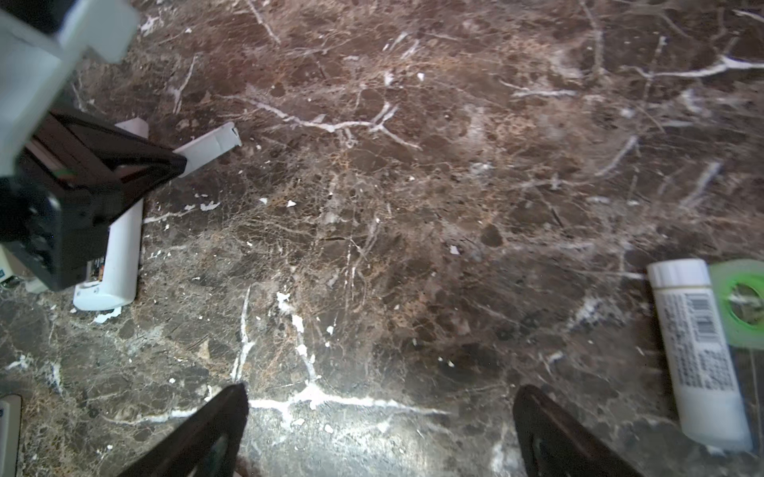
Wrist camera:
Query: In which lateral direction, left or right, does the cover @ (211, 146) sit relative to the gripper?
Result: left
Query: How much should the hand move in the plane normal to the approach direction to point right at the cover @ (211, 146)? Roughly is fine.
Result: left 15 centimetres; up 5 centimetres
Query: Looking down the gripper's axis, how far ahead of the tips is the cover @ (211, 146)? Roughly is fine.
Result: 19 centimetres
